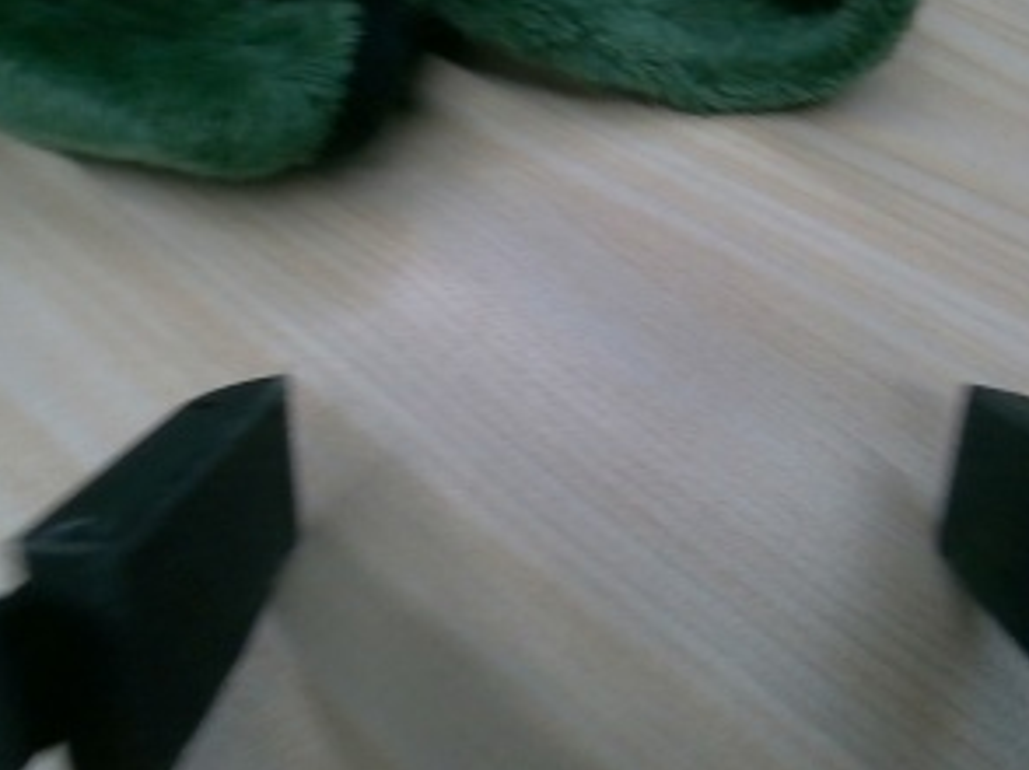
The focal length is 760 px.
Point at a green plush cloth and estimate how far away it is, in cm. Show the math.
Position in the image: (705, 22)
Edges: (449, 24), (908, 24)
Apparent size = 908 − 449 = 459 px
Real size ≈ 8.0 cm
Distance = focal length × real size ÷ apparent size = 760 × 8.0 ÷ 459 = 13.2 cm
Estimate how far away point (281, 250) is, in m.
0.122
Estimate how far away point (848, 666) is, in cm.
9.5
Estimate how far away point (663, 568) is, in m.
0.100
